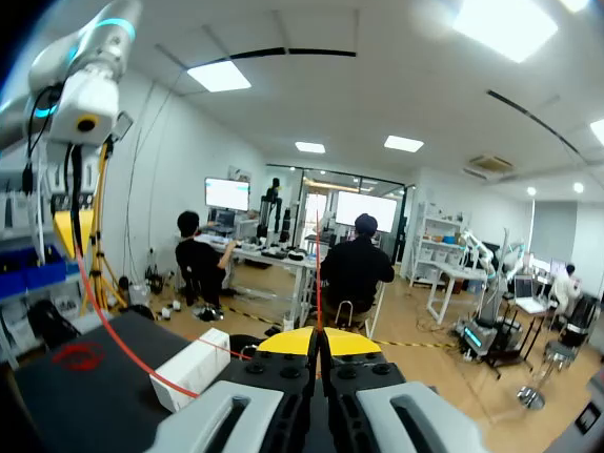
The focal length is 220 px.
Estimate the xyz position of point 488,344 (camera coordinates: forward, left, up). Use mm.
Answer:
(1457, -1946, -1245)

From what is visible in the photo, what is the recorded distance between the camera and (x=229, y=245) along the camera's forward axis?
2152mm

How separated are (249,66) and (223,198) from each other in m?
1.56

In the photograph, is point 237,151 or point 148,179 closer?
point 148,179

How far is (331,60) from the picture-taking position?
1.60m

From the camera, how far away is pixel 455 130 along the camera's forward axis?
2.24 meters

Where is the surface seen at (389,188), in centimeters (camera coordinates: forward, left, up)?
(514.0, -216.1, 95.3)

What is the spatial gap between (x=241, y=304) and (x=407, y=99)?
3.09 m

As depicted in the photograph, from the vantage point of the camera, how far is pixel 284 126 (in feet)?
12.22

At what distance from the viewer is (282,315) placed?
241.7 centimetres

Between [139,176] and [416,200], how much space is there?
5.07 m

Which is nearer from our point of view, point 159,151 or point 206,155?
point 159,151

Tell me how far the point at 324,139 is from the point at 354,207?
2.36 meters

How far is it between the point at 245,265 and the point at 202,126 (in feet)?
8.73

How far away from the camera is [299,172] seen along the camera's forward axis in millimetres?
5346

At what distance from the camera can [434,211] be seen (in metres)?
4.02

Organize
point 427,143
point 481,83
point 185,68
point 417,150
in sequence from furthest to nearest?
1. point 417,150
2. point 427,143
3. point 185,68
4. point 481,83

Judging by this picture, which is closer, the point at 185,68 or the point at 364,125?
the point at 185,68

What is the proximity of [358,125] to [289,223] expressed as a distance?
2.57m

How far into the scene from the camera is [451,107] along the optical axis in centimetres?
176.4

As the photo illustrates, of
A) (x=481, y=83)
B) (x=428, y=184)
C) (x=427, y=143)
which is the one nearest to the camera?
(x=481, y=83)

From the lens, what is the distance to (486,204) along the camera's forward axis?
381.9 cm

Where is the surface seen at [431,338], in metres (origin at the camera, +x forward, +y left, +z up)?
(2.039, -1.511, -1.330)
